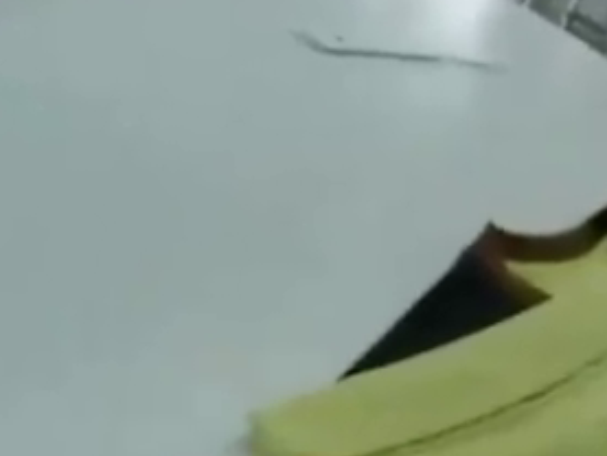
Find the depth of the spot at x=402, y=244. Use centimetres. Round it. 21 cm
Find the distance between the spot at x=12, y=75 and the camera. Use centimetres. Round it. 29 cm
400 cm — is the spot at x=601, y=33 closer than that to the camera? Yes
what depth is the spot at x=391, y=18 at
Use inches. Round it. 20 in
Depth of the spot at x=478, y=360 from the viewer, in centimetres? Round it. 15 cm
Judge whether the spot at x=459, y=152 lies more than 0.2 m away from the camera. Yes
